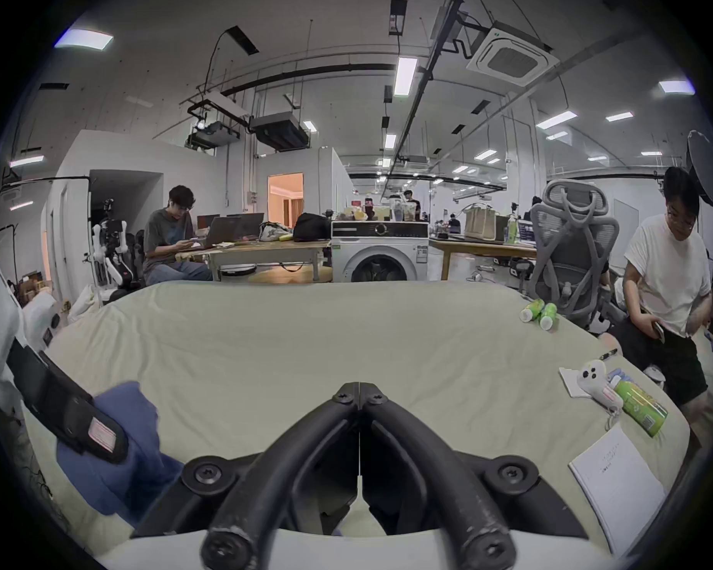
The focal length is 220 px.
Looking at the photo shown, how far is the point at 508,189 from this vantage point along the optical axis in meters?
5.033

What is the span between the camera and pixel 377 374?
36.7 cm

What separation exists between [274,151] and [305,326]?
699.6 centimetres

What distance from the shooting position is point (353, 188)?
24.562 feet

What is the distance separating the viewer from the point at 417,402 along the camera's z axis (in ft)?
0.965

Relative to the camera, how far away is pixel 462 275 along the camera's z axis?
3.547 m

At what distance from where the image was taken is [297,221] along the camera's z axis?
49.87 inches

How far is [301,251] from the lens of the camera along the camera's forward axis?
1294mm

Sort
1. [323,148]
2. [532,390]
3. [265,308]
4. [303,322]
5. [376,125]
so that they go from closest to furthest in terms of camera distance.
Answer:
[532,390] < [303,322] < [265,308] < [323,148] < [376,125]

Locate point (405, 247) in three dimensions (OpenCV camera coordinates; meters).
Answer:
(0.290, -0.225, 1.262)

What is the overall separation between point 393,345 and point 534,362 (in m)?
0.323

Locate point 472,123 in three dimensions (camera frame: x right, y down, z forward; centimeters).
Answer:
(428.9, -603.6, 591.0)

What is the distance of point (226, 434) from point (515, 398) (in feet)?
1.462

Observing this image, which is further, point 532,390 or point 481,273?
point 481,273

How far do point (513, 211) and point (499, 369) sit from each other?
17.317 feet

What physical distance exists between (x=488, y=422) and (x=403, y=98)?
814.4 centimetres

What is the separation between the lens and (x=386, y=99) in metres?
5.373

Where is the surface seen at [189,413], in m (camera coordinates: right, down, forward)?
(-0.262, 0.199, 0.236)

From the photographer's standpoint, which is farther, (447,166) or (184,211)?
(447,166)

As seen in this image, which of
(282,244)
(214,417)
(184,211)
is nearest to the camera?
(214,417)

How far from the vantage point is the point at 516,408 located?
247mm

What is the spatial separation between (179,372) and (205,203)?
19.536 feet

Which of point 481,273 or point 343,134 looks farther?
point 343,134
